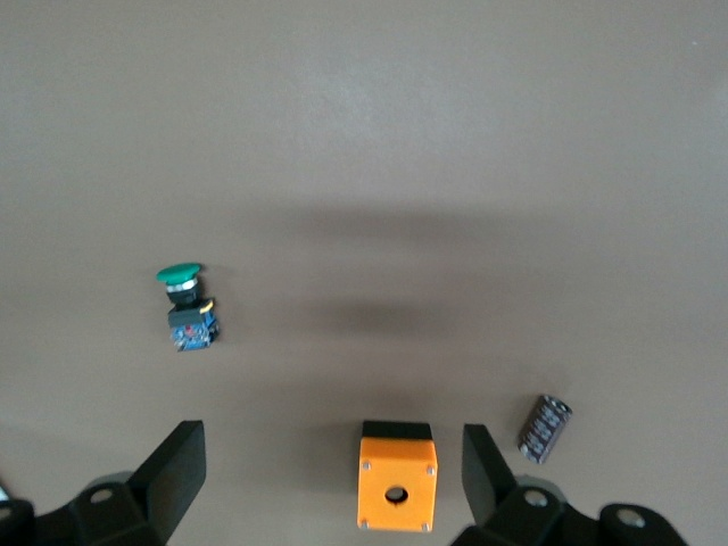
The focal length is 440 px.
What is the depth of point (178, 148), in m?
0.40
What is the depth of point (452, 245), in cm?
41.1
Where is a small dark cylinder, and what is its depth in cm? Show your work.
Location: (545, 428)
Edge pixels: (526, 456), (559, 399)
Apparent size = sqrt((559 - 526)^2 + (456 - 399)^2) = 66 px
Real size: about 6.7 cm
Depth = focal length * real size / apparent size = 440 * 6.7 / 66 = 44.7 cm
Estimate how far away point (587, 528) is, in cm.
10.1
